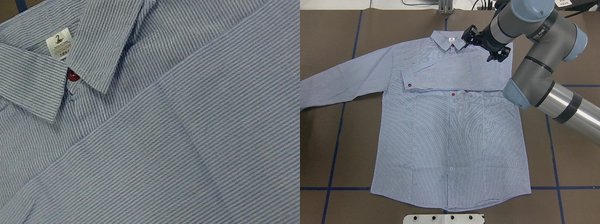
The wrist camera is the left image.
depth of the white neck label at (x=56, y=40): 0.37 m
